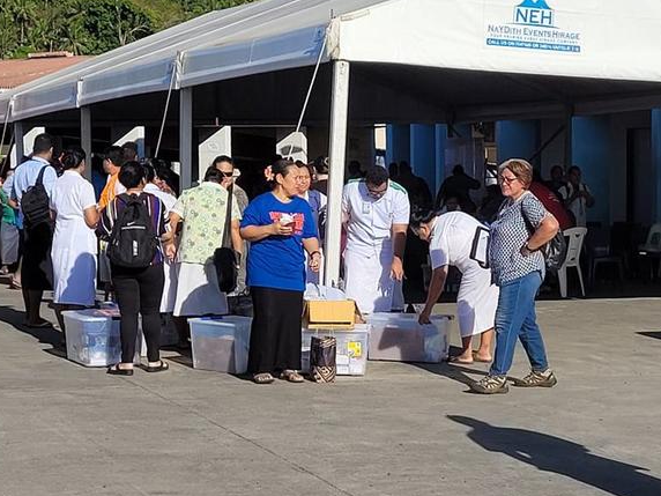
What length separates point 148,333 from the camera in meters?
10.6

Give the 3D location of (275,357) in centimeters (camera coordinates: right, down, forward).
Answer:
(-40, 80, 1020)

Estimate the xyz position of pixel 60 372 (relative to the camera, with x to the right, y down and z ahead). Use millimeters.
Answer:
(-2053, 950, 10738)

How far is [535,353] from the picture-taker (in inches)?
389

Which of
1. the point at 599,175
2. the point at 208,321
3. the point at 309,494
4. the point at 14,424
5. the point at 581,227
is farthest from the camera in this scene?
the point at 599,175

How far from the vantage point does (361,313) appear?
11.4 m

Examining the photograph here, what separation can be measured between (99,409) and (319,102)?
1240 cm

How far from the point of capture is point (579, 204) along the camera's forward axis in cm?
1823

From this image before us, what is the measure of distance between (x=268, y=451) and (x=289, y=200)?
2.79m

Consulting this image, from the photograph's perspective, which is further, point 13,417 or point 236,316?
point 236,316

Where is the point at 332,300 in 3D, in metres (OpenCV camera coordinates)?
(0.01, 0.40, 10.69)

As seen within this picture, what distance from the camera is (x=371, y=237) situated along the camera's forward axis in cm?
1172

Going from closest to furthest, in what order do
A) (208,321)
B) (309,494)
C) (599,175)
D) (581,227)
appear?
(309,494), (208,321), (581,227), (599,175)

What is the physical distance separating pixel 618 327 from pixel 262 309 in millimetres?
4958

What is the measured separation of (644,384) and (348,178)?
10.4m

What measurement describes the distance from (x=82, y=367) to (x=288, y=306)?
6.53 ft

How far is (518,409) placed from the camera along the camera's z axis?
30.1ft

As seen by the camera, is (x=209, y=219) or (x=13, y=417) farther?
(x=209, y=219)

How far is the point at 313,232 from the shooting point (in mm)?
10303

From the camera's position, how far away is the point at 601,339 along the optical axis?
42.0ft

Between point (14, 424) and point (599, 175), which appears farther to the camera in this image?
point (599, 175)

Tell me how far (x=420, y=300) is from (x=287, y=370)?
6.54 meters

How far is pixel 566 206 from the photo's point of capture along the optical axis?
18.1 m
